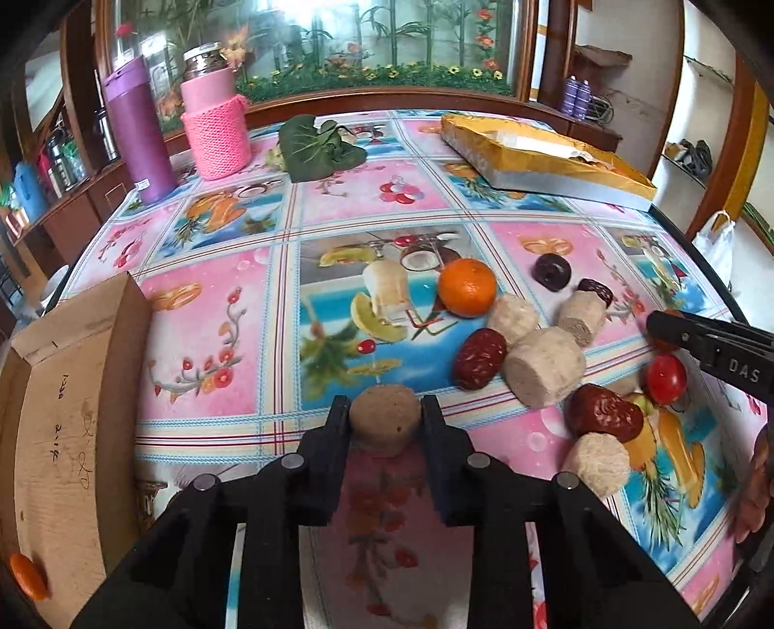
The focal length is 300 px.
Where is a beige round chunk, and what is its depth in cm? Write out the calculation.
Pixel: (386, 420)
Endpoints: (352, 402), (415, 431)
Size in the image = √((415 - 352)² + (431 - 402)²) = 69 px
True size ≈ 2.6 cm
Distance from the camera = focal length × true size / size in the image = 300 × 2.6 / 69 = 11.3 cm
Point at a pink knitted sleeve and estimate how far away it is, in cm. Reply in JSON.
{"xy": [215, 124], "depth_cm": 24.9}
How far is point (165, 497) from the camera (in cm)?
9.6
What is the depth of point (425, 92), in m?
0.915
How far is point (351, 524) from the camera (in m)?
0.099
